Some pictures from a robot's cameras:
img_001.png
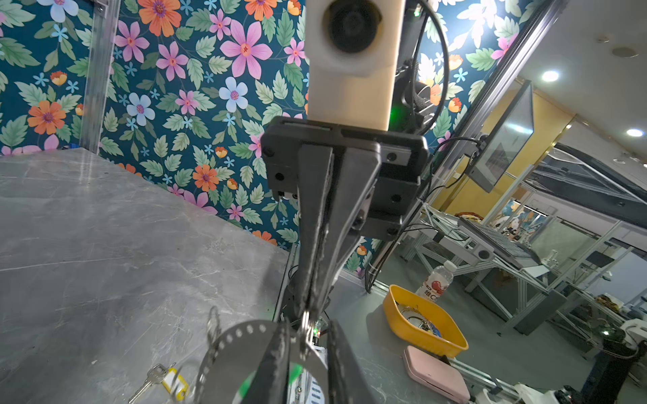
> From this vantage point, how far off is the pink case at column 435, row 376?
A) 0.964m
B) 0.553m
B
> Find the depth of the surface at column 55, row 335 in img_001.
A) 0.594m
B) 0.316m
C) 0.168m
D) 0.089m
B
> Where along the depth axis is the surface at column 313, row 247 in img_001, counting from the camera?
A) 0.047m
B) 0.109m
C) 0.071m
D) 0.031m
B
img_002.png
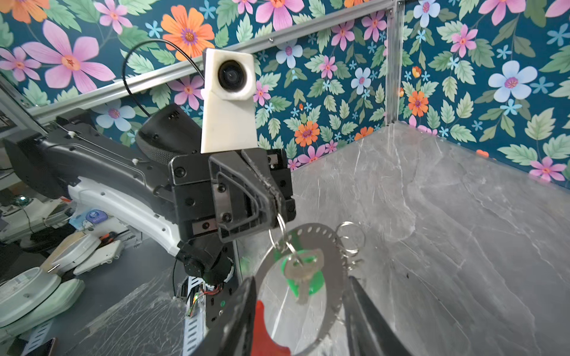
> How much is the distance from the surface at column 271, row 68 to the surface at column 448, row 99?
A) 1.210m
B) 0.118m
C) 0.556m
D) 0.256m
C
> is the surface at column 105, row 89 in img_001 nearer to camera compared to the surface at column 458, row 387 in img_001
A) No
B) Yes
A
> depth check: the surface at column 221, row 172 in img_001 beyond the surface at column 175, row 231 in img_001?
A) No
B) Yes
B
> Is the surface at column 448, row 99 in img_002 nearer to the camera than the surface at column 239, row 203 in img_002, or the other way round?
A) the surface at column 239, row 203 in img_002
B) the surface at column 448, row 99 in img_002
A
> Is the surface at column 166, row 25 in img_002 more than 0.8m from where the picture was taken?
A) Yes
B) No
B
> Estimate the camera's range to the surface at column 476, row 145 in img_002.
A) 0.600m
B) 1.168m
A
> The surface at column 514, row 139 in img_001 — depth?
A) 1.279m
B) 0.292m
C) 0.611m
C
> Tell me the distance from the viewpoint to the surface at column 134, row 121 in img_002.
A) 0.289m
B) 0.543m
B
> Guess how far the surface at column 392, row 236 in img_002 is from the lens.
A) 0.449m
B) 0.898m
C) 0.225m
A
